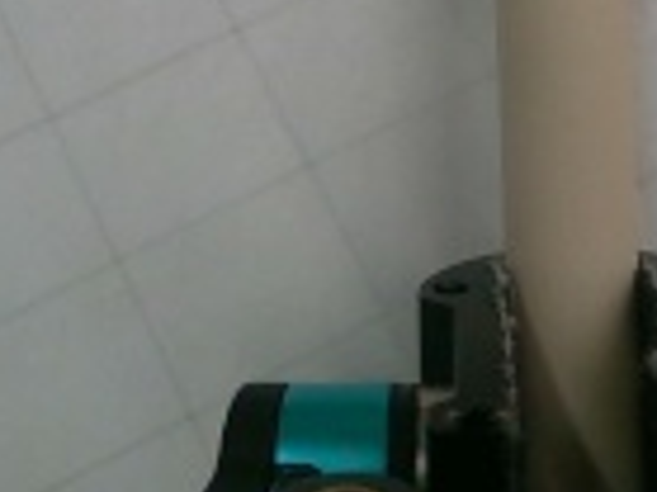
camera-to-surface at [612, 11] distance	4 inches
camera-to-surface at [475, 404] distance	3 inches
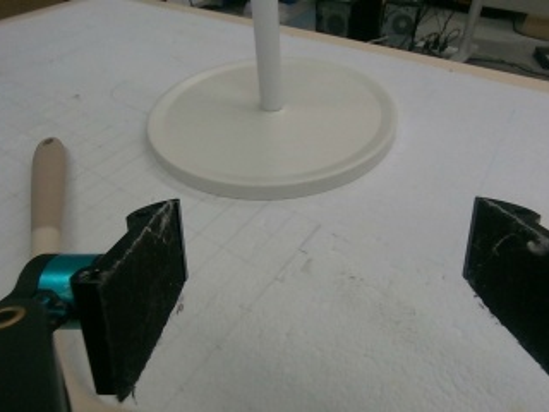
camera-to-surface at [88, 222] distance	10 inches
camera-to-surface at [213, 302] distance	8 inches
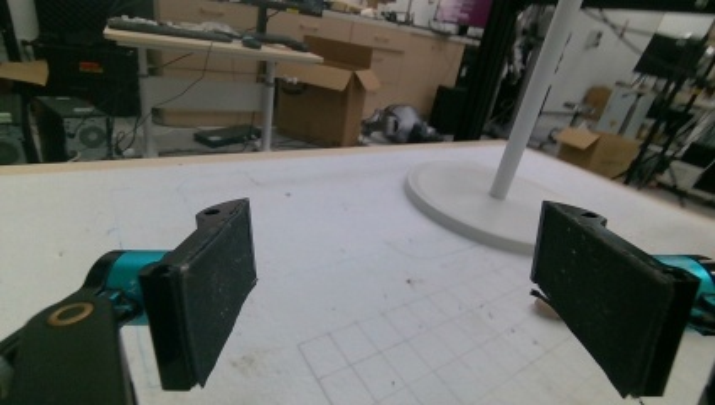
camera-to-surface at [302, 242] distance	12 inches
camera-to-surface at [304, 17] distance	101 inches
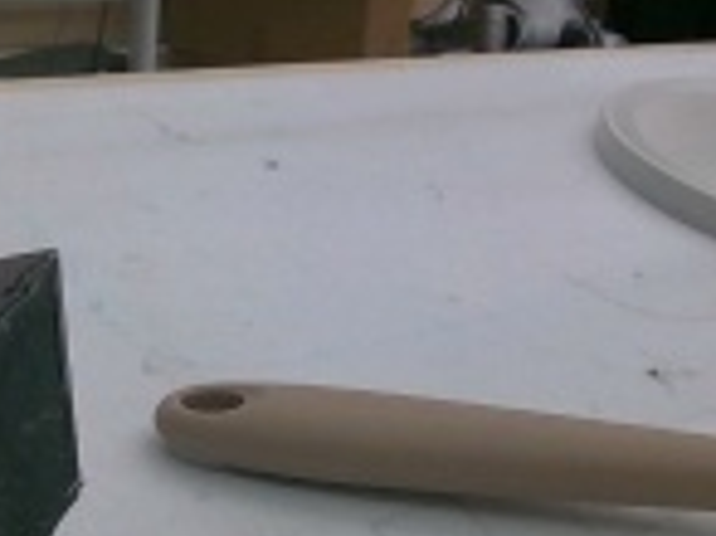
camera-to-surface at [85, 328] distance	10 inches
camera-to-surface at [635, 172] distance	15 inches
